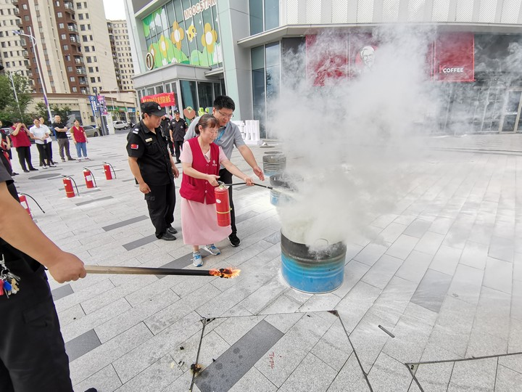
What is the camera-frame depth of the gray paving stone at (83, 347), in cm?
216.4
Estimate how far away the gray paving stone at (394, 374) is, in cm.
180.3
